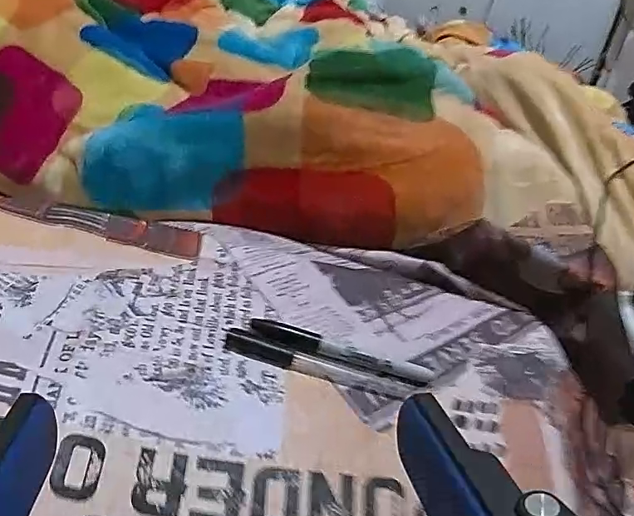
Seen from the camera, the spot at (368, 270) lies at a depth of 41.6 centimetres.
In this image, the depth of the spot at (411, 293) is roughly 40.3 centimetres.
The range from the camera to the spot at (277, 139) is 45.7 centimetres.
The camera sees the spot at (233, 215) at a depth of 47.5 centimetres.
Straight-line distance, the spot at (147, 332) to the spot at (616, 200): 53.3 centimetres.
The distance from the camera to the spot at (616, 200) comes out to 53.5 centimetres.
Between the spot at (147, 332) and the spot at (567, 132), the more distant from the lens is the spot at (567, 132).
